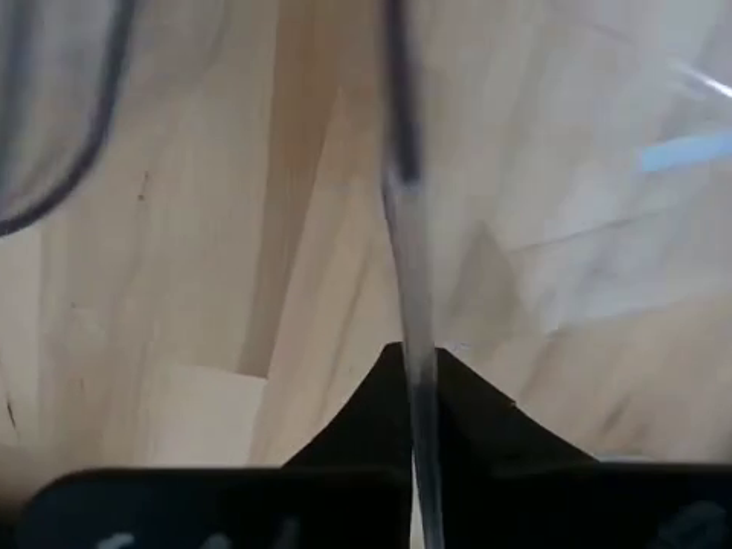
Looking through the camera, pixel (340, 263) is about 0.200 m away.
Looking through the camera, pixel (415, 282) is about 0.208 m away.
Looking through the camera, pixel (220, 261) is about 0.194 m away.
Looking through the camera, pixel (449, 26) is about 0.165 m away.
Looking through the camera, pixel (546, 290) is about 0.217 m away.
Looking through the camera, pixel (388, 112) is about 0.175 m away.
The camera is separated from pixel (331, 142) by 0.178 m.
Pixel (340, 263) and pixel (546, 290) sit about 0.092 m from each other.
